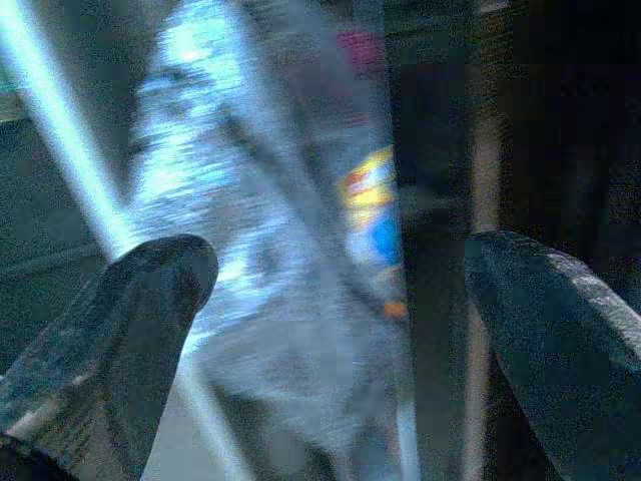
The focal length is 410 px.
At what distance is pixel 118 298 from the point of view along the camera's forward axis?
68mm

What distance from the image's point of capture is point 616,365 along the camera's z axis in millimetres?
58

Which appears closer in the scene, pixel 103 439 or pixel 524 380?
pixel 103 439

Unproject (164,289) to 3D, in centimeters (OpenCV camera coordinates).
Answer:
(-3.0, 1.1, 7.9)

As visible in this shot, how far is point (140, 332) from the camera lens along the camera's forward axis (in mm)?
69

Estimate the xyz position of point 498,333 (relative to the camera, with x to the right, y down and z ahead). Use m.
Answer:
(0.039, 0.022, 0.089)

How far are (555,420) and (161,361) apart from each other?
73 mm

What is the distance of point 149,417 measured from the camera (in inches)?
2.82

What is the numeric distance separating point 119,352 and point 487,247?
0.078 m

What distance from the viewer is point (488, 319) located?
9.4cm

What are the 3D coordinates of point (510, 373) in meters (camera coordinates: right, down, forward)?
(0.040, 0.029, 0.085)

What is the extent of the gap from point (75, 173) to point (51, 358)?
31.7cm

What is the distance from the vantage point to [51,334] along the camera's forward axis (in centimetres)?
6.2

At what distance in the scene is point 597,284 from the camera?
0.232ft

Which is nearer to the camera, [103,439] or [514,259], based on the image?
[103,439]

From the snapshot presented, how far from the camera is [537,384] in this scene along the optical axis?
76 millimetres

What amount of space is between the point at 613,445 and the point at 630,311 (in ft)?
0.068

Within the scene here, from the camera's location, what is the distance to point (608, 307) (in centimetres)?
6.5

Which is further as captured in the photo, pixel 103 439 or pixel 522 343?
pixel 522 343

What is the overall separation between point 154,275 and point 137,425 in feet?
0.084

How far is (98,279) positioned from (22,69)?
0.321 meters
